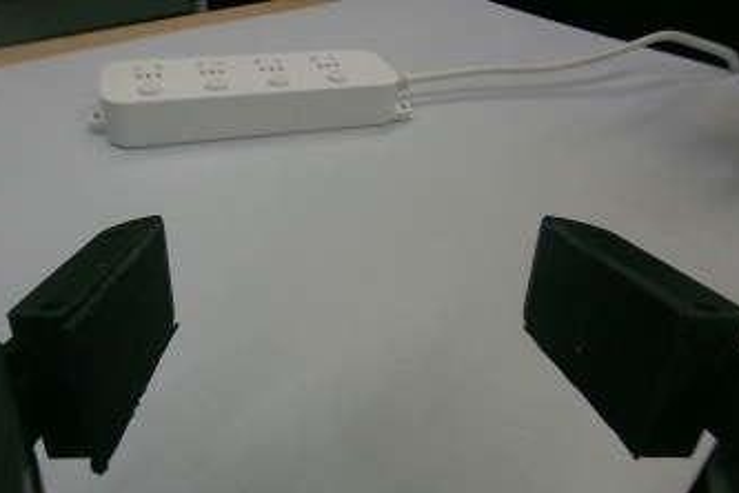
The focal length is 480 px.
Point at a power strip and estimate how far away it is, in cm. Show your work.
Position in the image: (198, 98)
Edge pixels: (99, 105), (399, 90)
Span in pixels = √((399 - 99)² + (105 - 90)²) = 300 px
Real span ≈ 19.9 cm
Distance = focal length · real span / span in pixels = 480 · 19.9 / 300 = 31.8 cm
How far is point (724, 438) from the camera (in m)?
0.067
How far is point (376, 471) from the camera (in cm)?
16.8
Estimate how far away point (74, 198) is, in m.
0.273
